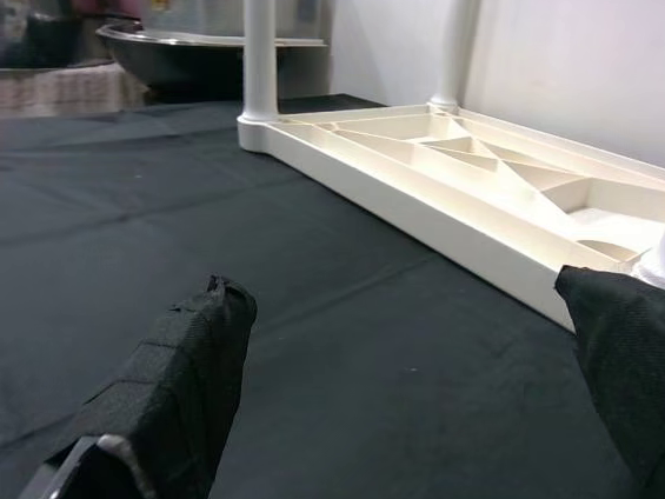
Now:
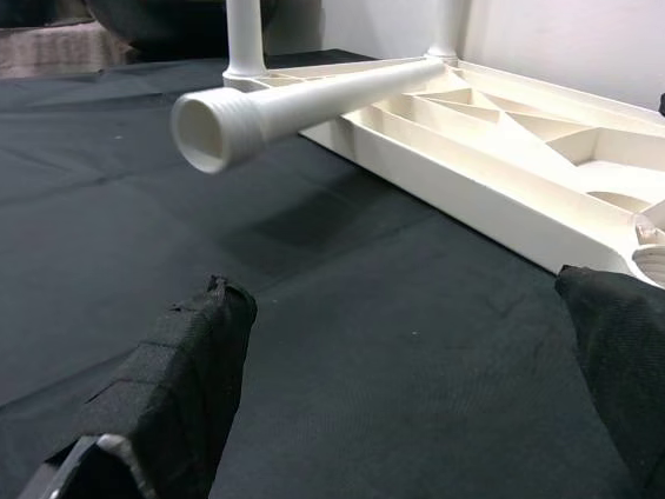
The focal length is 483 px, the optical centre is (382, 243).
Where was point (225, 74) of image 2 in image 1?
[240, 119]
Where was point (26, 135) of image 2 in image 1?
[52, 174]
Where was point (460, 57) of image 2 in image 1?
[461, 105]
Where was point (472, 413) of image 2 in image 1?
[468, 447]
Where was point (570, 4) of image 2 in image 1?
[565, 60]
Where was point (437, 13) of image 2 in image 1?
[440, 65]
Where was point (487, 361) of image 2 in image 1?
[483, 399]
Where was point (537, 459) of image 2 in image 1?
[528, 491]
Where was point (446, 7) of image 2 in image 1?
[449, 60]
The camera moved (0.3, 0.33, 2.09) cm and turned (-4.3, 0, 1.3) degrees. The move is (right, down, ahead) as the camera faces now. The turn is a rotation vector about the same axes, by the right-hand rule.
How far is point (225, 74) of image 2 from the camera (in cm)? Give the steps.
Same point in image 1: (240, 119)
Lens distortion: small
Corrected for the turn = (240, 119) rotated by (4.3, 0, -1.3) degrees = (234, 83)
Shift in x = 234 - 225 = 9 px, too small to triangulate
Estimated depth ≈ 55.1 cm
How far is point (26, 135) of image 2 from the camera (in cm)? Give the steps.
Same point in image 1: (52, 174)
Lens distortion: small
Corrected for the turn = (52, 174) rotated by (4.3, 0, -1.3) degrees = (46, 144)
Shift in x = 46 - 26 = 20 px
Pixels from centre = 46 - 382 = -336 px
Depth = (focal length × move right - pixels from centre × move ahead) / shift = (483 × 0.3 - (-336) × 2.09) / 20 = (144.9 - (-702.24)) / 20 = 847.14 / 20 = 42.4 cm
